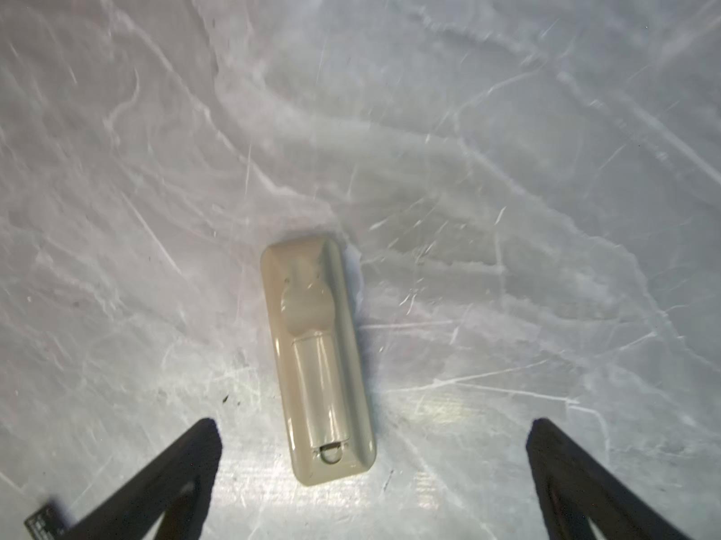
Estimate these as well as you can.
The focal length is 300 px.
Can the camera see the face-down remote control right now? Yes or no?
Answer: Yes
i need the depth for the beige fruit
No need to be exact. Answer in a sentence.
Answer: I can't find the beige fruit in this picture.
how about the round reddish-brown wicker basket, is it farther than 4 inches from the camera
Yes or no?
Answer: I'd need a view that shows the round reddish-brown wicker basket, and this one doesn't.
